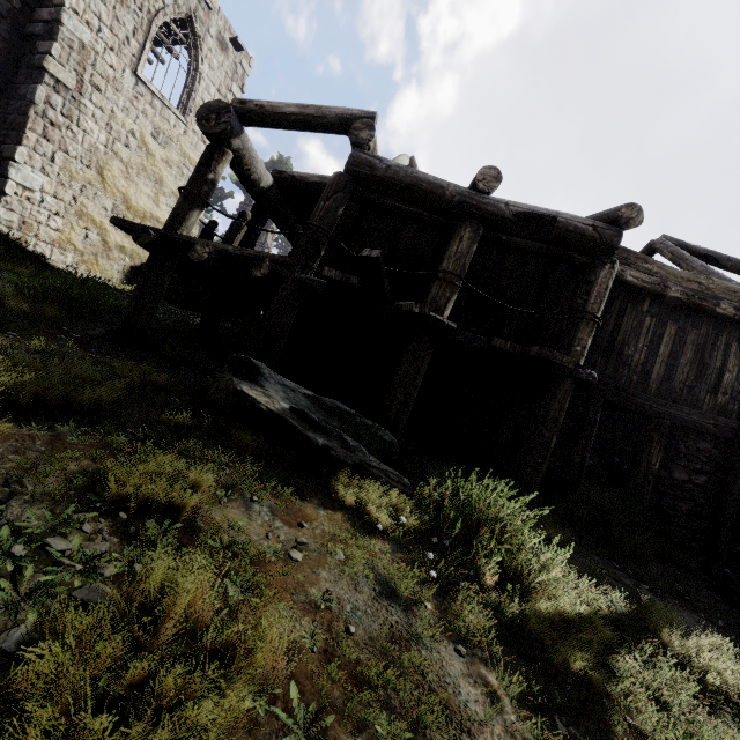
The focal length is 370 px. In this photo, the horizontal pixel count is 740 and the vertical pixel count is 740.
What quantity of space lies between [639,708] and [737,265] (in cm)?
1528

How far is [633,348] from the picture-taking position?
8.04 metres

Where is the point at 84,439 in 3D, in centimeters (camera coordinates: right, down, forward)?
(-237, 58, 307)

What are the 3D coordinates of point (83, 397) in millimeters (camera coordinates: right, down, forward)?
(-2592, 246, 3352)

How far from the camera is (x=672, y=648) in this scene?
372 centimetres

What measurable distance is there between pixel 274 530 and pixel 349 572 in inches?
27.2

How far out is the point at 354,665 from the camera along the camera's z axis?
2125 millimetres

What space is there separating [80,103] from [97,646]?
13914 mm

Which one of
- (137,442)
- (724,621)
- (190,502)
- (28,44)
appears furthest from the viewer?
(28,44)

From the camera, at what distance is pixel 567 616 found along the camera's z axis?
3.50 m

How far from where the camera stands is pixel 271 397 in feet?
14.9

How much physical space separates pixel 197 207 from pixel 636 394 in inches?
371

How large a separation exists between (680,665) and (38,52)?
16.8 metres

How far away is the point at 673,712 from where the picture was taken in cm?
272

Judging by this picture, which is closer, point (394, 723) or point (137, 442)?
point (394, 723)

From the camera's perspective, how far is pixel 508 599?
11.1 ft

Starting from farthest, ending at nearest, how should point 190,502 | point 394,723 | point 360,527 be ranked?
point 360,527 → point 190,502 → point 394,723

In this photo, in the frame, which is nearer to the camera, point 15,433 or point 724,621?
point 15,433

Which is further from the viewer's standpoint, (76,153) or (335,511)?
(76,153)

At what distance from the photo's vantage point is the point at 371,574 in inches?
114

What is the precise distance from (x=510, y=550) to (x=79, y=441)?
4.14 metres

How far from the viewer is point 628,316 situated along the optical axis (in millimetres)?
8047

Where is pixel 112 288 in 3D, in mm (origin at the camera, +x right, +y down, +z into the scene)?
(-8148, -2582, 11719)
